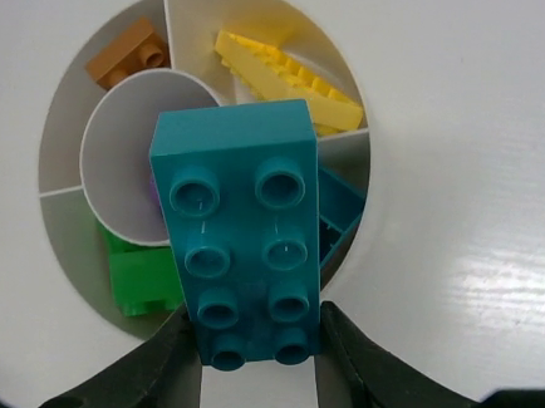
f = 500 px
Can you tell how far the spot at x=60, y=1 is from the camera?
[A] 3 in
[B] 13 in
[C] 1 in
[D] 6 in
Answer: B
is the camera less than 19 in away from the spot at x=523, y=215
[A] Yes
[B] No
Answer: A
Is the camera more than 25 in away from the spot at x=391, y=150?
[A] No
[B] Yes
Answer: A
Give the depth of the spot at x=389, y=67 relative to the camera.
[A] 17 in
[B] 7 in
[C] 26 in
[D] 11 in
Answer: D
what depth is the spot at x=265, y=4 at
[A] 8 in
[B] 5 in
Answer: A
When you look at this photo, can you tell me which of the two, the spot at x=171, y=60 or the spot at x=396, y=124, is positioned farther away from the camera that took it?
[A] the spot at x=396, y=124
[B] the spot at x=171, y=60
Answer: A
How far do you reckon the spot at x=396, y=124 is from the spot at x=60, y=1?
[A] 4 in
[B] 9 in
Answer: B
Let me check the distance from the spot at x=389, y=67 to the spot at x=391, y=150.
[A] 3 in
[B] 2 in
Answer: B
